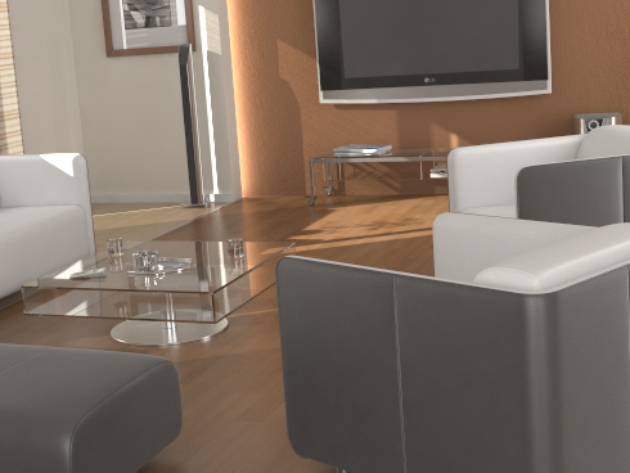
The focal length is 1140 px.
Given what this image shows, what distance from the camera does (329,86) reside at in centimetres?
803

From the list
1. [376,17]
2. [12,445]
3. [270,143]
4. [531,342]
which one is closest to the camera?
[531,342]

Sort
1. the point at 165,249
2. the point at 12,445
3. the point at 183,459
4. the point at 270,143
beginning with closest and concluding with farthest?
the point at 12,445, the point at 183,459, the point at 165,249, the point at 270,143

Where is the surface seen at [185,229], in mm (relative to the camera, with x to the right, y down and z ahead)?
(-839, -46, 7358)

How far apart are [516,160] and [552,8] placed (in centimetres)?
244

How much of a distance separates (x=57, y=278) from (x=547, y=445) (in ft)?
8.70

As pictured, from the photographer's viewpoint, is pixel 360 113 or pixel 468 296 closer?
pixel 468 296

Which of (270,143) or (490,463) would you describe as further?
(270,143)

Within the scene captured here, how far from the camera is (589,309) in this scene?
9.36 ft

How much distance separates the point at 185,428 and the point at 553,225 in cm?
138

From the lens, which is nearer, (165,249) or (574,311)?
(574,311)

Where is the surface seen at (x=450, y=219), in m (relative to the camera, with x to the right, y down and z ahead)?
(0.44, -0.06, 3.77)

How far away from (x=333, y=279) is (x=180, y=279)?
5.28ft

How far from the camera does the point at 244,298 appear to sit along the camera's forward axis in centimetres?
473

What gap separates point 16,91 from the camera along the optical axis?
777 centimetres

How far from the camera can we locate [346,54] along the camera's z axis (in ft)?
26.1

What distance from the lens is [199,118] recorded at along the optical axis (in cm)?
825

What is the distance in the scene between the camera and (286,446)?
3.64 metres

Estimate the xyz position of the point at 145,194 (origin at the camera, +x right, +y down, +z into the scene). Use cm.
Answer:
(-127, -31, 851)

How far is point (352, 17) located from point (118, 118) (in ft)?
6.37

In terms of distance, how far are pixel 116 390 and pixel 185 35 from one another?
5254 millimetres

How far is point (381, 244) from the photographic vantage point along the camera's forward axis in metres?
6.52

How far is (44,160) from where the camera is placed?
20.6ft
